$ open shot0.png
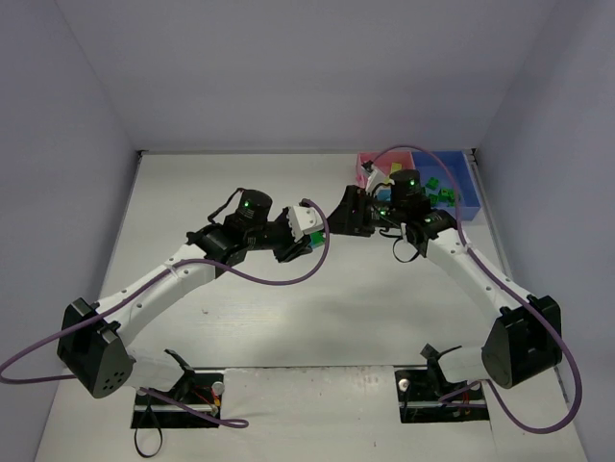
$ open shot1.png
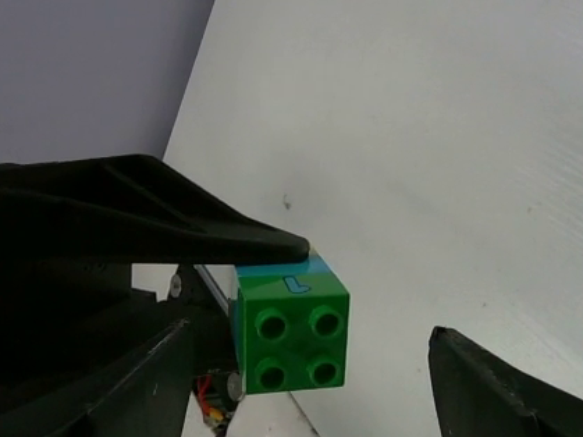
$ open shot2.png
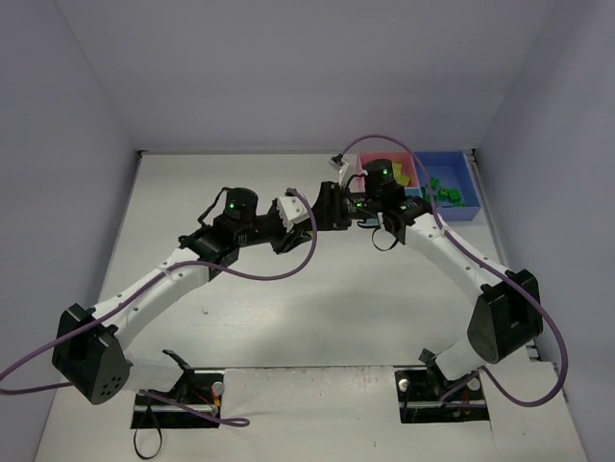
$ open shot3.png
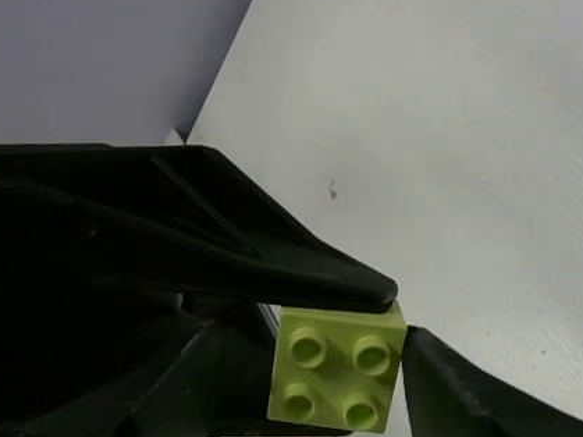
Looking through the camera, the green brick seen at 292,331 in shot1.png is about 16 cm away.
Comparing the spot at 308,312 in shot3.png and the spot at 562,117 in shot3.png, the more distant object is the spot at 562,117 in shot3.png.
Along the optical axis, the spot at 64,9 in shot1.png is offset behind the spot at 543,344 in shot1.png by 34 cm.
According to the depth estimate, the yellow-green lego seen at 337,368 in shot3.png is 13 cm from the camera.
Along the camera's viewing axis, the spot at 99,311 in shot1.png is 22 cm out.
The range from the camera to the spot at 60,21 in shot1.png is 66 cm.
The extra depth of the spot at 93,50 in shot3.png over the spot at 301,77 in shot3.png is 10 cm.
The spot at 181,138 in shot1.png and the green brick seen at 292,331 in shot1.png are 61 cm apart.
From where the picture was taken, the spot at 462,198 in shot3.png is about 39 cm away.
